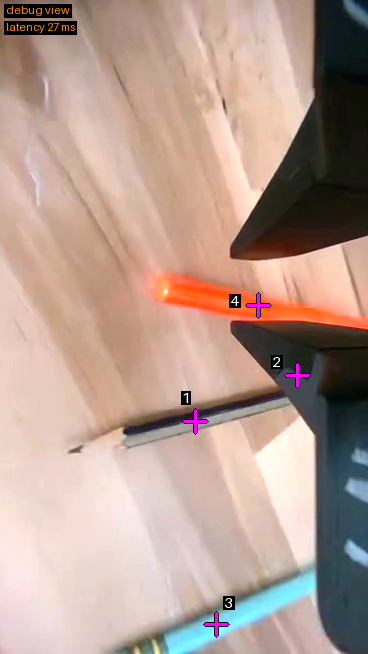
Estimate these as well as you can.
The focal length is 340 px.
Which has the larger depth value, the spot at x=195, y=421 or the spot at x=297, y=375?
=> Of the pair the spot at x=195, y=421 and the spot at x=297, y=375, the one farther out is the spot at x=195, y=421.
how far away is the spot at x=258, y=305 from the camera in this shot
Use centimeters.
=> From the viewpoint of this photo, the spot at x=258, y=305 is 13.8 cm away.
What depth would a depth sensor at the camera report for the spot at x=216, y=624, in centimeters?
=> The scene depth at the spot at x=216, y=624 is 13.7 cm.
